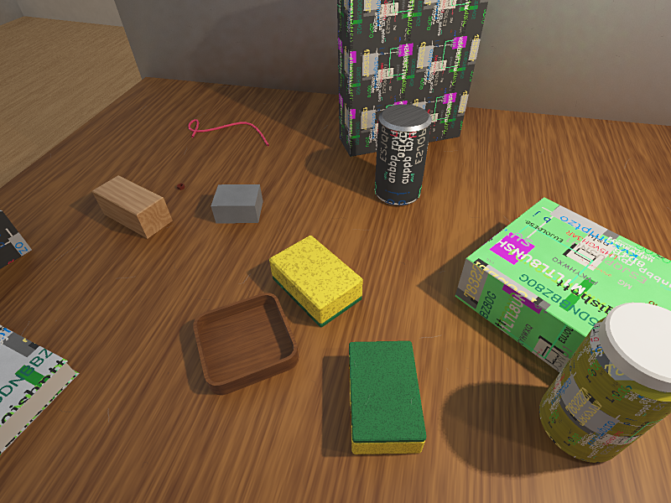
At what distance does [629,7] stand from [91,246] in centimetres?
83.7

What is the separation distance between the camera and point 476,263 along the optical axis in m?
0.428

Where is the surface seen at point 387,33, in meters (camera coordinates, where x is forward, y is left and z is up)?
(0.562, -0.069, 0.290)

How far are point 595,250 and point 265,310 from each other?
35.5cm

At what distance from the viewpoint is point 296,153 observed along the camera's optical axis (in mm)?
693

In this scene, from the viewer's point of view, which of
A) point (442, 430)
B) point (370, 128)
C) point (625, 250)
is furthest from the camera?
point (370, 128)

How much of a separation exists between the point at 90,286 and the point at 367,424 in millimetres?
368

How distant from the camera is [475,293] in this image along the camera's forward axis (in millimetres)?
451

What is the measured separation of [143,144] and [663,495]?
2.621ft

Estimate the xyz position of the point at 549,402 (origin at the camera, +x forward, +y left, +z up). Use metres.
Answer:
(0.358, -0.181, -0.128)

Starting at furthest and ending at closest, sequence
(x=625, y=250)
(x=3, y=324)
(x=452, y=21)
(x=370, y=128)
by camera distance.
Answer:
(x=370, y=128), (x=452, y=21), (x=3, y=324), (x=625, y=250)

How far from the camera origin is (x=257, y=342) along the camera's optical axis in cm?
44.0

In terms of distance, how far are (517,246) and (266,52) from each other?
0.620 meters

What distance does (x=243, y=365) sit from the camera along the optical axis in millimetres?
422

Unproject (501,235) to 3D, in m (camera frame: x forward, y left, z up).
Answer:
(0.456, -0.180, 0.018)

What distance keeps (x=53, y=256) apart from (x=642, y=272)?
67.2 centimetres

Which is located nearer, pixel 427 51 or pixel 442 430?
pixel 442 430

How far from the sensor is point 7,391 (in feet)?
1.259

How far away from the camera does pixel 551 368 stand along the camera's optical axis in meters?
0.415

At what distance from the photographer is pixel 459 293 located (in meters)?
0.471

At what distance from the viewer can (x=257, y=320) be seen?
459mm

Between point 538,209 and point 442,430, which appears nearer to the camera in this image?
point 442,430
